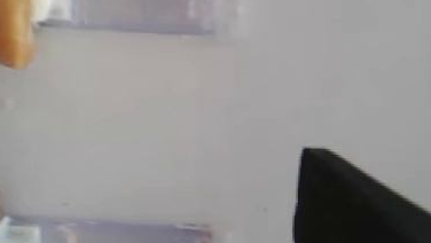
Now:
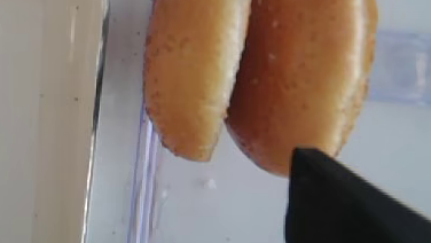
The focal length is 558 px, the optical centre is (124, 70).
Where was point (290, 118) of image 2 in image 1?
out of view
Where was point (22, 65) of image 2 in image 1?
out of view
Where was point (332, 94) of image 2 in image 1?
out of view
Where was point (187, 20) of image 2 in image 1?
out of view
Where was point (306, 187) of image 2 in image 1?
on the gripper
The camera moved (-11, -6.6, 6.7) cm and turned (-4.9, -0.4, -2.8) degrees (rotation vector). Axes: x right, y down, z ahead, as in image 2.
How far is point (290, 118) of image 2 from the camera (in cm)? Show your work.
Match in image 1: out of view, so can't triangulate
Depth ≈ 17.8 cm
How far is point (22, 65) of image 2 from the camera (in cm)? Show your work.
Match in image 1: out of view, so can't triangulate
Depth ≈ 26.5 cm
